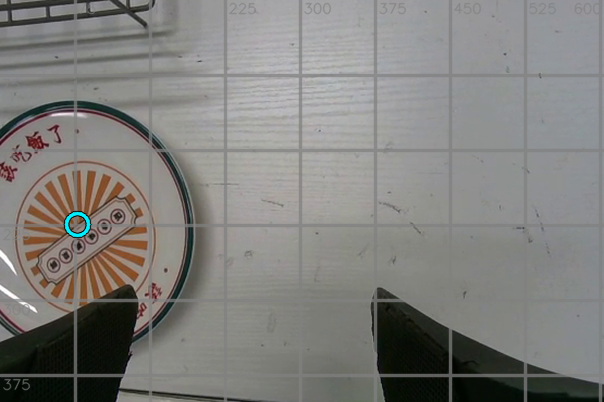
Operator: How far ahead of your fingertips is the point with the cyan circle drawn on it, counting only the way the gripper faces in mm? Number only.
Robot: 130
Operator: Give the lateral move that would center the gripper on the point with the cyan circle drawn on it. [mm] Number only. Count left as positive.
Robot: 137
